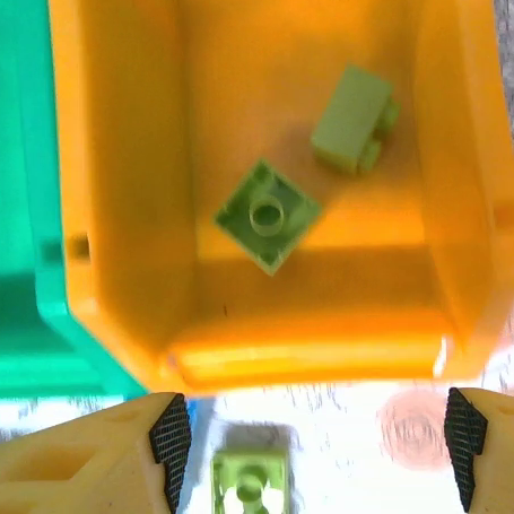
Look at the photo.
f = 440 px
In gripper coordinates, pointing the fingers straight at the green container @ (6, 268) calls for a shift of 14.4 centimeters to the left and 2.6 centimeters down.
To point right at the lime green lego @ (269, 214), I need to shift 1.7 centimeters to the left and 1.0 centimeters up.
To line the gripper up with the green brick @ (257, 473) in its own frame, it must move 9.9 centimeters down.
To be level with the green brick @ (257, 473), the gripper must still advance 6.0 centimeters.
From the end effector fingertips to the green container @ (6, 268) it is 18.4 centimeters.
